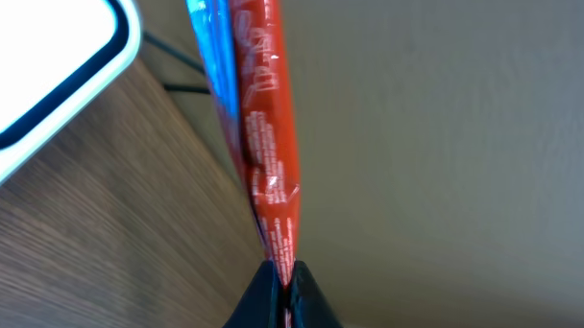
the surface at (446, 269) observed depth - 39.8 cm
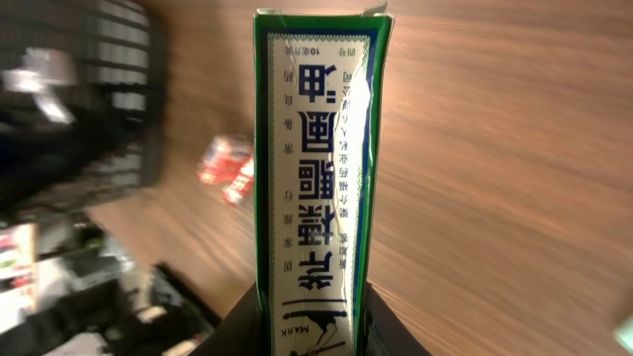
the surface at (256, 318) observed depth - 7.1 cm
